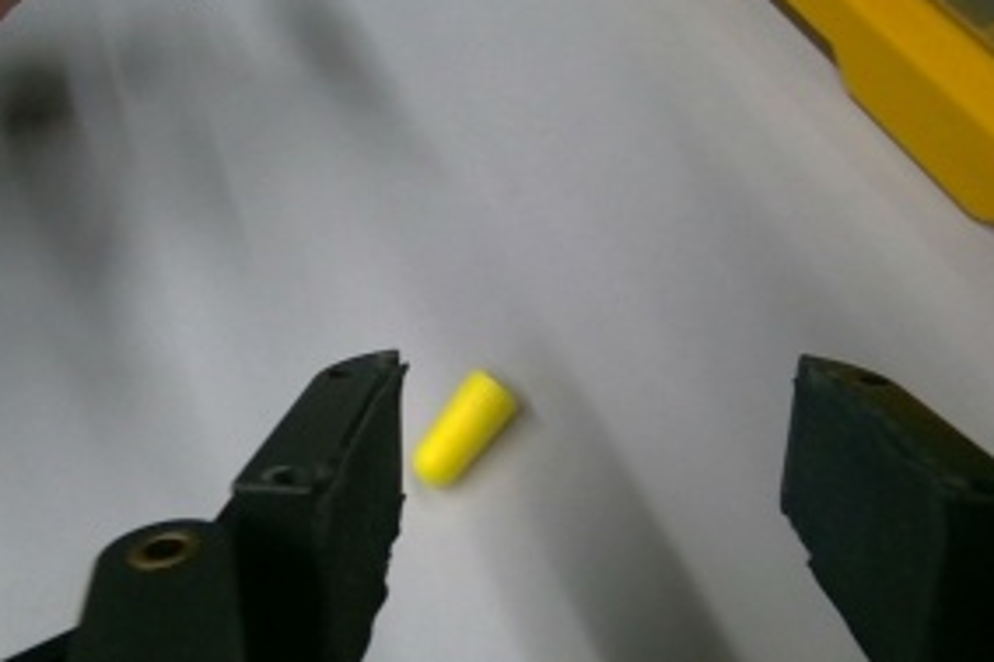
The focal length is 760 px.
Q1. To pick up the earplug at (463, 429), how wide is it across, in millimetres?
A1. Around 12 millimetres, I'd say.

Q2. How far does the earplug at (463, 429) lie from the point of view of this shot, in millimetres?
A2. Around 156 millimetres.

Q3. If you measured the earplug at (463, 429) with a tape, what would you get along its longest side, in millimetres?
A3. Roughly 26 millimetres at its longest.

